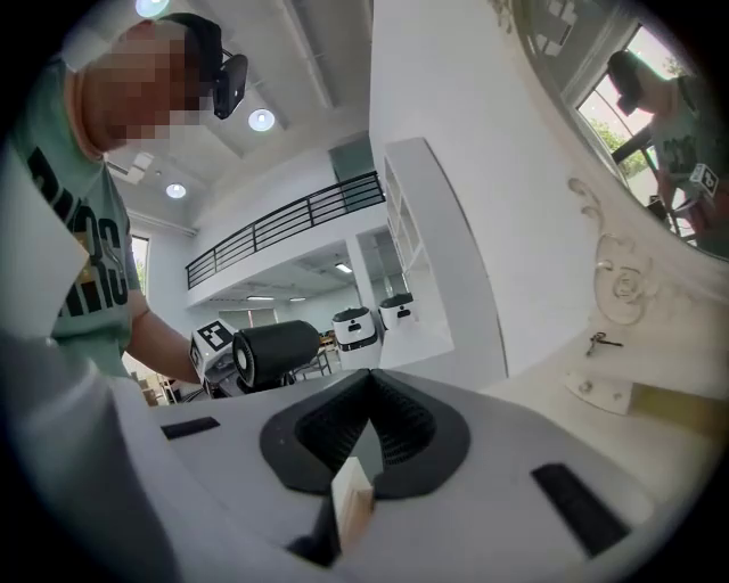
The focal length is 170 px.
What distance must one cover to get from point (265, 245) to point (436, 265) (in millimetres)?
3946

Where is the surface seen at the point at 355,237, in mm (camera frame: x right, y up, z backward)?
(-218, 894, -3073)

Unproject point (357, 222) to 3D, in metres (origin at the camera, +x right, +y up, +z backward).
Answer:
(-0.201, 1.188, -3.092)

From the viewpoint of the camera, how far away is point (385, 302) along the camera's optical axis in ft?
7.328

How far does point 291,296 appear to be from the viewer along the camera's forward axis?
649.7 centimetres

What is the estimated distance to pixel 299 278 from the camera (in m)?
5.063

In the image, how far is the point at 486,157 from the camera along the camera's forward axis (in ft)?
1.440

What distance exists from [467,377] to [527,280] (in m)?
0.511

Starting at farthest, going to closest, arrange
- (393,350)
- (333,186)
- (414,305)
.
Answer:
(333,186)
(414,305)
(393,350)

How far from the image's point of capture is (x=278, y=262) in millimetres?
3323

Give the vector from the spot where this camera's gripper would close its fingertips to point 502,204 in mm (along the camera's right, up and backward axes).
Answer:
(468, 332, -358)

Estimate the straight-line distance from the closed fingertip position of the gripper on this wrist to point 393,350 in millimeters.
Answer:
979

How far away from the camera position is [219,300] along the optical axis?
4876mm

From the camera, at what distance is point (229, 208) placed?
3752 mm

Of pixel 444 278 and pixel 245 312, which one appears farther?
pixel 245 312

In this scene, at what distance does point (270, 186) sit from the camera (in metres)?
3.598

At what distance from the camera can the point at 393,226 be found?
1.499 meters

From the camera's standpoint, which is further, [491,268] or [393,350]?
[393,350]

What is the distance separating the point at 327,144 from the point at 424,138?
3.875m

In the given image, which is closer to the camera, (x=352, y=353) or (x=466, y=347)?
(x=466, y=347)

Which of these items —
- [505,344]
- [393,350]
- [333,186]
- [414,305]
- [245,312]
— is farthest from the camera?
[245,312]

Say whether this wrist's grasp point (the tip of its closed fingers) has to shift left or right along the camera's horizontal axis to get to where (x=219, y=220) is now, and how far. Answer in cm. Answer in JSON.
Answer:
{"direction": "left", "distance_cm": 420.6}

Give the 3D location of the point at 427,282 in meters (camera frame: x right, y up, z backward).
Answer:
(0.511, 0.027, -1.418)

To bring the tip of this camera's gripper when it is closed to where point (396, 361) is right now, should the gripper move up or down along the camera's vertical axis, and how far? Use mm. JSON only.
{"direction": "down", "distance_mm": 316}

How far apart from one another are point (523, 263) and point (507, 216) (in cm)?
16.7

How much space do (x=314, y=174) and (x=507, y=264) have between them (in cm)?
427.5

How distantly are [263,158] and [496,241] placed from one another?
5.651 meters
